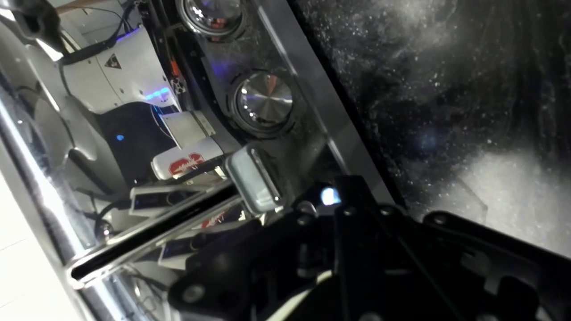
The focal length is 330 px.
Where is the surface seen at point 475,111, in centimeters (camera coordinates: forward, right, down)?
(14.3, 8.2, -2.2)

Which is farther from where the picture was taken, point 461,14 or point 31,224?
point 31,224

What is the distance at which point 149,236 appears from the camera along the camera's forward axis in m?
0.146

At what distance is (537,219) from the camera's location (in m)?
0.142

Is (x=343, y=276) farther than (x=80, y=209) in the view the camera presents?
No

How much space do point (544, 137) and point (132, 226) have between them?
7.08 inches

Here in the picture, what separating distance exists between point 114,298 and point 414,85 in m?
0.175

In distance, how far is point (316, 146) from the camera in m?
0.183

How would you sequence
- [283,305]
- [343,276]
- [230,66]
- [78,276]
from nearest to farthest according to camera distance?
[343,276] < [283,305] < [78,276] < [230,66]

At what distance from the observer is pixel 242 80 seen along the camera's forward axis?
6.77 inches

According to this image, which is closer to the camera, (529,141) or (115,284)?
(529,141)

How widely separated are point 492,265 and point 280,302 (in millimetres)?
70

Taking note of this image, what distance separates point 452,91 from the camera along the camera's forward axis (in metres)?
0.147

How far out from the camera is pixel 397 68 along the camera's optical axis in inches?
6.45

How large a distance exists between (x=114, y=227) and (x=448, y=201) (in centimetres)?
17.0

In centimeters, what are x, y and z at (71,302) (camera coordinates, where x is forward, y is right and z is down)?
(15.2, -10.0, 6.6)

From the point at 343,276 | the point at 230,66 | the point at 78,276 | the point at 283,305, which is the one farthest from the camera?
the point at 230,66

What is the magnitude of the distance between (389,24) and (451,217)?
9.4cm

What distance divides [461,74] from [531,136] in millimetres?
37

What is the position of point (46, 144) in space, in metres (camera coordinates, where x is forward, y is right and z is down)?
(0.158, -0.116, -0.009)

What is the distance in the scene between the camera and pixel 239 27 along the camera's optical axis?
0.588 ft

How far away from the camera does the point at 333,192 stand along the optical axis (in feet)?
0.516

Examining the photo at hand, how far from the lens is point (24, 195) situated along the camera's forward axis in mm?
155
